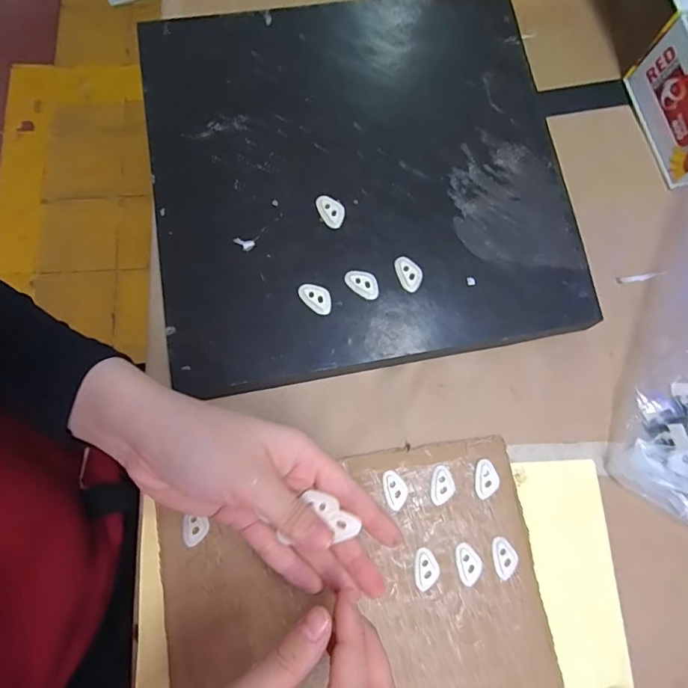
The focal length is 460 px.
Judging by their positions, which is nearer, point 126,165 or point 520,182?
point 520,182

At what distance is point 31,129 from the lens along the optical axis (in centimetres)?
110.7

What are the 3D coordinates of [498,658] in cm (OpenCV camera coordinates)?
(9.9, 20.1, 29.3)

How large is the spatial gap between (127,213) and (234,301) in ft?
3.127

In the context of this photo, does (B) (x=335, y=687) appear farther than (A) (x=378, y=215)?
No

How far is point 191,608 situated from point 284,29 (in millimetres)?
427

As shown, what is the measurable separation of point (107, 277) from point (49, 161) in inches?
12.55

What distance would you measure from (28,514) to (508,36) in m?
0.486

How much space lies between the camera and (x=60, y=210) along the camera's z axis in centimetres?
109.2

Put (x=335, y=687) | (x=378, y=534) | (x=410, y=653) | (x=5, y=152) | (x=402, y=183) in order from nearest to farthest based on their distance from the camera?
1. (x=335, y=687)
2. (x=378, y=534)
3. (x=410, y=653)
4. (x=402, y=183)
5. (x=5, y=152)

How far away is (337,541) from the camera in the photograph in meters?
0.250

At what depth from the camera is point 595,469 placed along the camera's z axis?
12.72 inches

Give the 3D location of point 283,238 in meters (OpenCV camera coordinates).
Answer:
(-0.044, -0.076, 0.330)

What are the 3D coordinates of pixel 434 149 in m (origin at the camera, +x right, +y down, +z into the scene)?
(0.068, -0.148, 0.346)

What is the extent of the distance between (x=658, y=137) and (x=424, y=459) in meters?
0.318

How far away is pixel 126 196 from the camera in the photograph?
1.118 m

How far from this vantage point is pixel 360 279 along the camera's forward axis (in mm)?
322

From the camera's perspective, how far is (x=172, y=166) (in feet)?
1.099

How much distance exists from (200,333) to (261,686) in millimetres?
202

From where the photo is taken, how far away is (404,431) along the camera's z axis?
0.324m

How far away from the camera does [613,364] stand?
1.126 ft

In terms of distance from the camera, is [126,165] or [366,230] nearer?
[366,230]

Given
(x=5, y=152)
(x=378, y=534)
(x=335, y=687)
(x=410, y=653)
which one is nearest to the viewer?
(x=335, y=687)
